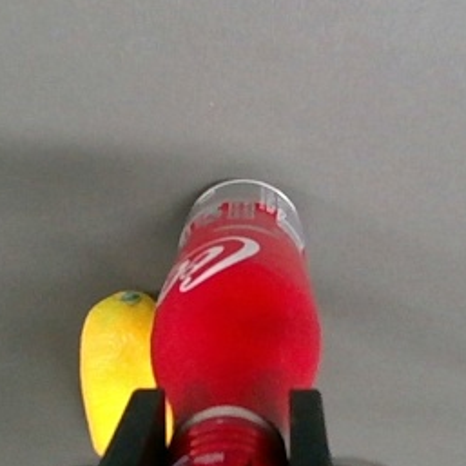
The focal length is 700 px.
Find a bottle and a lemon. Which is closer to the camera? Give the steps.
Bottle: pixel (238, 323), depth ≈ 17.2 cm
Lemon: pixel (116, 325), depth ≈ 28.7 cm
Compare the depths: 17.2 < 28.7
Answer: bottle
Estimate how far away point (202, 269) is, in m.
0.20
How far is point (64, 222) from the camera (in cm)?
31.5
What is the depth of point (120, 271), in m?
0.32
